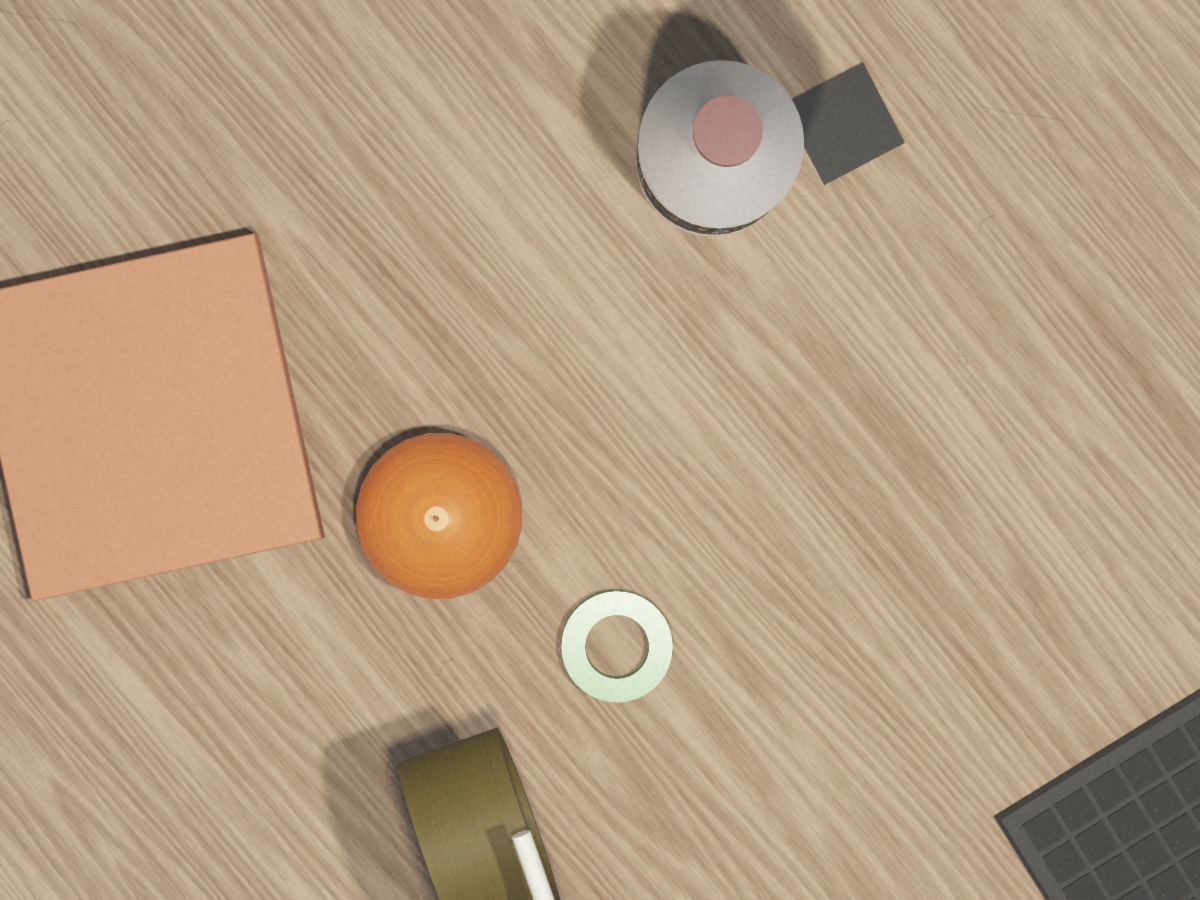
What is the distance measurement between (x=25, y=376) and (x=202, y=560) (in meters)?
0.126

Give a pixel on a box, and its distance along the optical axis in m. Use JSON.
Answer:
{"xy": [150, 419], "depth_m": 2.162}

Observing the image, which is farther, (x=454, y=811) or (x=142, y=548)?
(x=142, y=548)

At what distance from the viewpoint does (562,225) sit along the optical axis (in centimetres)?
218.7

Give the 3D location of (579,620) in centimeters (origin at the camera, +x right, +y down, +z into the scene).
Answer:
(-1.0, 8.5, 217.3)

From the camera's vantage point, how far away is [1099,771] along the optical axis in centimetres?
217.9

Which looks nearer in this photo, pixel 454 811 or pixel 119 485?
pixel 454 811

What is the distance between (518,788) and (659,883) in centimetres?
17.6

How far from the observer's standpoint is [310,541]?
7.189 feet

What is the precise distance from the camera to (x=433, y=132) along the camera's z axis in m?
2.186

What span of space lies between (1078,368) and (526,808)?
0.373 meters

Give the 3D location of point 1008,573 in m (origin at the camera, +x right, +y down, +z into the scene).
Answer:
(0.205, 0.062, 2.191)

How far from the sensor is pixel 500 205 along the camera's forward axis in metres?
2.187

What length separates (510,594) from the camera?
219.2 cm

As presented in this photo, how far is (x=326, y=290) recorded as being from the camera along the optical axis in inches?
86.16

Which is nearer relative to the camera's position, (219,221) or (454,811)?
(454,811)

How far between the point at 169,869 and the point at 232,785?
53mm

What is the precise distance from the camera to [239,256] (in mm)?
2160
